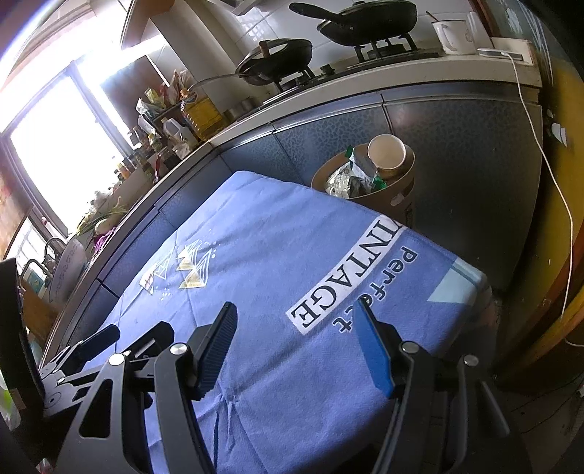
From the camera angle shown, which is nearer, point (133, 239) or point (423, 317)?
point (423, 317)

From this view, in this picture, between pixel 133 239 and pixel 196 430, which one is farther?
pixel 133 239

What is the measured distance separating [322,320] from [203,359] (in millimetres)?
146

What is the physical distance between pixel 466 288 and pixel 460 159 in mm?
378

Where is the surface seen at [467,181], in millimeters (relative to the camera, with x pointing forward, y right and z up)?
(385, 398, 156)

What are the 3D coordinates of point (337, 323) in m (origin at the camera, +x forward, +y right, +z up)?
(0.196, 0.041, -0.068)

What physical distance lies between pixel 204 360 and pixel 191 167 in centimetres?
94.4

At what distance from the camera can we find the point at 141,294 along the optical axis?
43.5 cm

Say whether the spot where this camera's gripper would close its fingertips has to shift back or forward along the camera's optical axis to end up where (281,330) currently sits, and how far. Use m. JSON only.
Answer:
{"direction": "forward", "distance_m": 0.088}

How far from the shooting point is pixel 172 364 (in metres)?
0.065

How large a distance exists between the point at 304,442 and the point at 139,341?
5.83 inches

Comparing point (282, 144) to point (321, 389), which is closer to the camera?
point (321, 389)

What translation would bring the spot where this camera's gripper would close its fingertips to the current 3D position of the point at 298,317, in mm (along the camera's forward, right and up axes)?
(90, 4, -31)

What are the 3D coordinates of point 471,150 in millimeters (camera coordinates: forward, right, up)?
(329, 374, 209)

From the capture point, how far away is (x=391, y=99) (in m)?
0.367

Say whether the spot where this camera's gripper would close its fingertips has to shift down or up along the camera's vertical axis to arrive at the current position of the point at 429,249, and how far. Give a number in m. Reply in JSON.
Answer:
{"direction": "up", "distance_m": 0.036}

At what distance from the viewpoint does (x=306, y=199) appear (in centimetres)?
31.8

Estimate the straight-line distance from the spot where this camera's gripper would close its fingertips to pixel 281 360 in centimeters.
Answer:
9.7

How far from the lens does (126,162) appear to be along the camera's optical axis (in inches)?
39.95

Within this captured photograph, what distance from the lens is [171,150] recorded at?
1021mm

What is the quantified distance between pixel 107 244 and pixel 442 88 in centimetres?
109.7

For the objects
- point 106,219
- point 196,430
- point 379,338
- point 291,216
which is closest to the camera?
point 196,430

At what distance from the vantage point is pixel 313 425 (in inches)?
5.62

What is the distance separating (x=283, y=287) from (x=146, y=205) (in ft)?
2.545

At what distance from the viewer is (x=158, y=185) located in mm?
756

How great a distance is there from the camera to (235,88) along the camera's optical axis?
3.395 ft

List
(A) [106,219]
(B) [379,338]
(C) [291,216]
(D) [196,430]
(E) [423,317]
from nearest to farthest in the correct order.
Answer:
(D) [196,430], (B) [379,338], (E) [423,317], (C) [291,216], (A) [106,219]
